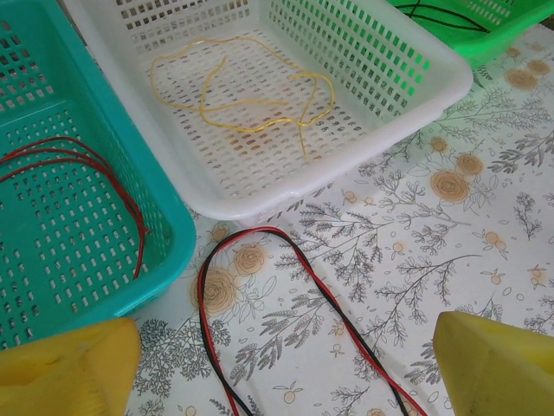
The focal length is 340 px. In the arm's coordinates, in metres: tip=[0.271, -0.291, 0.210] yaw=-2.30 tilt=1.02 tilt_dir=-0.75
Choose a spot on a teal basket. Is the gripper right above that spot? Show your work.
Teal basket: pixel (70, 234)
Where the gripper would land: (277, 390)
Offset right in the picture ≈ -0.193 m
Offset up in the picture ≈ 0.128 m
Picture right, in the arm's axes = (cos(yaw), sin(yaw)) = (cos(-2.30), sin(-2.30)) = (-0.666, -0.746)
Picture up, in the arm's axes = (-sin(yaw), cos(yaw)) = (0.746, -0.666)
Move = offset right * picture right + offset up * picture up = -0.193 * (-0.666, -0.746) + 0.128 * (0.746, -0.666) = (0.224, 0.059) m
Goal = tip + move = (0.271, -0.291) + (0.224, 0.059) = (0.495, -0.232) m
Distance to move = sqrt(0.224^2 + 0.059^2) = 0.232 m
Lined up (within 0.02 m)? 0.232 >= 0.02, so no
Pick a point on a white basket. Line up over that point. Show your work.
White basket: pixel (395, 77)
Where the gripper would land: (277, 390)
Offset right in the picture ≈ 0.118 m
Offset up in the picture ≈ 0.272 m
Picture right, in the arm's axes = (cos(yaw), sin(yaw)) = (cos(-2.30), sin(-2.30)) = (-0.666, -0.746)
Picture up, in the arm's axes = (-sin(yaw), cos(yaw)) = (0.746, -0.666)
Move = offset right * picture right + offset up * picture up = 0.118 * (-0.666, -0.746) + 0.272 * (0.746, -0.666) = (0.124, -0.269) m
Goal = tip + move = (0.271, -0.291) + (0.124, -0.269) = (0.395, -0.560) m
Distance to move = sqrt(0.124^2 + (-0.269)^2) = 0.296 m
Lined up before the move (within 0.02 m)? 0.296 >= 0.02, so no
